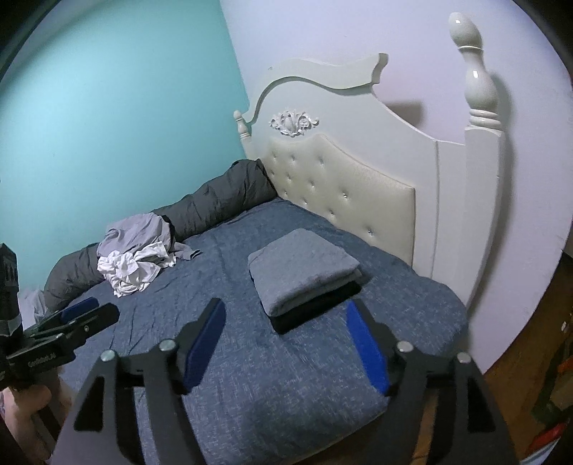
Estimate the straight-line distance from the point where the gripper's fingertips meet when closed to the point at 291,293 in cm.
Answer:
33.1

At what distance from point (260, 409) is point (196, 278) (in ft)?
1.880

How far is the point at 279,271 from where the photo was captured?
523 mm

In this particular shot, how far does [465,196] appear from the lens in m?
0.295

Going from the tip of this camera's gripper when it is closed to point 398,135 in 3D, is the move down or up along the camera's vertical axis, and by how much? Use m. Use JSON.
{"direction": "up", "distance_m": 0.273}

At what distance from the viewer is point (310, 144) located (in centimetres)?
67.2

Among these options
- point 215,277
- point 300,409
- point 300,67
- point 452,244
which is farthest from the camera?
point 215,277

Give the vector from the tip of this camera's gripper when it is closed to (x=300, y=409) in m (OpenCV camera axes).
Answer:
(0.028, 0.255, 0.185)

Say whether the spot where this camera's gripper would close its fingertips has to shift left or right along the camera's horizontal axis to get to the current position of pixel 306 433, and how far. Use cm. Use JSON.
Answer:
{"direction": "right", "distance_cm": 3.8}

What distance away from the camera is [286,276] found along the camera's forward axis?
19.59 inches

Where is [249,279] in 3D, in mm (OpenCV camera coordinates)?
(-112, 107, 700)

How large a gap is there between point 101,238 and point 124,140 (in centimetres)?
66.5

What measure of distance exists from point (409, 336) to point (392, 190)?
0.329 m

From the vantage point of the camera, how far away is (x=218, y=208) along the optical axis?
1.096 metres

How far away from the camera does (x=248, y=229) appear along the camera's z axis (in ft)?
3.262

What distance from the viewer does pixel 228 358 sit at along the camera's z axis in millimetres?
459

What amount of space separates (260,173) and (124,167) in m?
0.873

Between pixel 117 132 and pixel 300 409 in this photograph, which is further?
pixel 117 132

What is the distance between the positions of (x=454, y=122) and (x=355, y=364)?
55.2cm

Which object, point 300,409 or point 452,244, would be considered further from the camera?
point 452,244

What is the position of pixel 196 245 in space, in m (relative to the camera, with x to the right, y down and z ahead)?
(-0.426, -0.002, 1.024)

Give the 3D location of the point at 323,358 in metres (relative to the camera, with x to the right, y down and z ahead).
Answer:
(0.079, 0.224, 0.393)

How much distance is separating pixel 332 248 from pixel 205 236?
75.4cm

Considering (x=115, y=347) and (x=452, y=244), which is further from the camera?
(x=115, y=347)

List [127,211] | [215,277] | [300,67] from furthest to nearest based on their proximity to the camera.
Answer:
[127,211] > [215,277] > [300,67]

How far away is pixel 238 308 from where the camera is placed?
0.596 meters

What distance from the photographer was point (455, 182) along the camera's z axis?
12.20 inches
